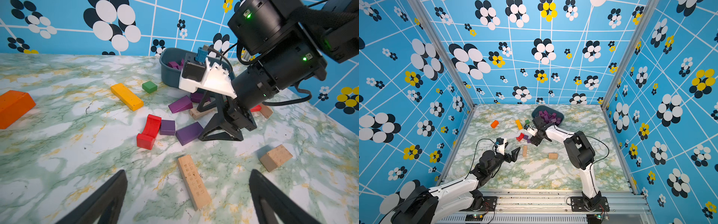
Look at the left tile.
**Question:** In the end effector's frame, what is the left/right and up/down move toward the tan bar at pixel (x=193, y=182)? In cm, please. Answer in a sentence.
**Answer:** Getting the TCP in line with the tan bar at pixel (x=193, y=182) takes 1.3 cm right and 10.8 cm down.

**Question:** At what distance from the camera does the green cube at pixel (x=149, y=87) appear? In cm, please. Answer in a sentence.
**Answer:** From the viewpoint of this photo, the green cube at pixel (x=149, y=87) is 35.3 cm away.

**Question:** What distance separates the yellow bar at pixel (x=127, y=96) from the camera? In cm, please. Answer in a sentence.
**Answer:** From the lens, the yellow bar at pixel (x=127, y=96) is about 30.6 cm away.

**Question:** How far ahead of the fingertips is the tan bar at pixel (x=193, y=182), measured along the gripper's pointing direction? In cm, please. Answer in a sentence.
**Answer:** Along the gripper's pointing direction, the tan bar at pixel (x=193, y=182) lies ahead of the fingertips by 6.6 cm.

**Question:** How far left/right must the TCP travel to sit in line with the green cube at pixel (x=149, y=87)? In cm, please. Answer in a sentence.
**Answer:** The lateral move that lines the hand up with the green cube at pixel (x=149, y=87) is 10.1 cm left.

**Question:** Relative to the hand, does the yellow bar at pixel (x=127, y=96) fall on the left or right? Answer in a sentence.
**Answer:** For alignment with the yellow bar at pixel (x=127, y=96), the direction of travel is left.

